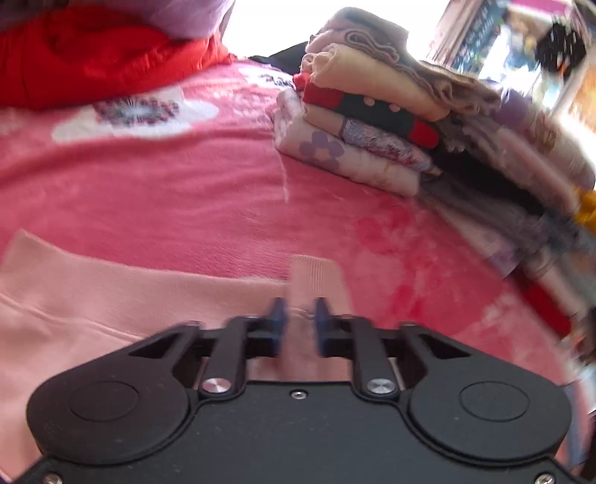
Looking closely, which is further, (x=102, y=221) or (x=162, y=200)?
(x=162, y=200)

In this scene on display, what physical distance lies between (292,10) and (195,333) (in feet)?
6.76

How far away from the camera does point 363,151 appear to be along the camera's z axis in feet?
1.07

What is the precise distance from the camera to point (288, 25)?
1473mm

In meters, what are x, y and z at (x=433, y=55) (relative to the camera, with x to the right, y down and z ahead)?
(0.998, -1.378, 1.557)

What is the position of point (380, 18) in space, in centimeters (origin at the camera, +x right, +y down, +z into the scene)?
(8.3, -22.8, 20.9)

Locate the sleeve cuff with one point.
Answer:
[315,277]

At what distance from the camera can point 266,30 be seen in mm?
1465

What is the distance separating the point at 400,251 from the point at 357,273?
74 millimetres

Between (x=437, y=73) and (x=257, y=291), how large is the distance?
0.967ft

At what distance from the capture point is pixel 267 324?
103 mm

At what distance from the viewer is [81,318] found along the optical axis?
108 mm

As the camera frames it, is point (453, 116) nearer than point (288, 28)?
Yes

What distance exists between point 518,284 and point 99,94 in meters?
0.70

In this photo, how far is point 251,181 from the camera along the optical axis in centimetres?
25.8

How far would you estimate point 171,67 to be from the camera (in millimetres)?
353

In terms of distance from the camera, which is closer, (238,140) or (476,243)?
(238,140)

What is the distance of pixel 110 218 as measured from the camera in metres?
0.17
